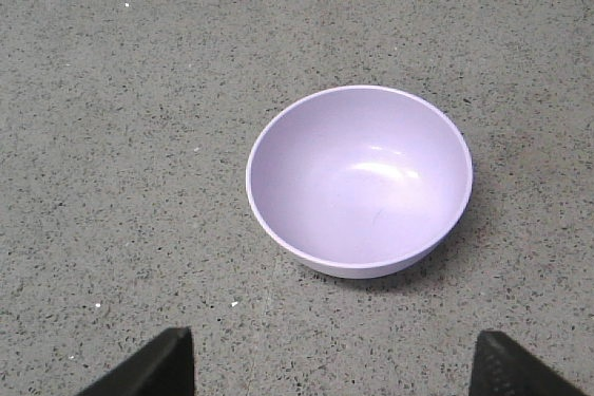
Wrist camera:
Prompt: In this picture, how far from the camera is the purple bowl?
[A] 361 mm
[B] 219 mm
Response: A

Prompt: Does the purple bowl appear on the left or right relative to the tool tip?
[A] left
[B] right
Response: B

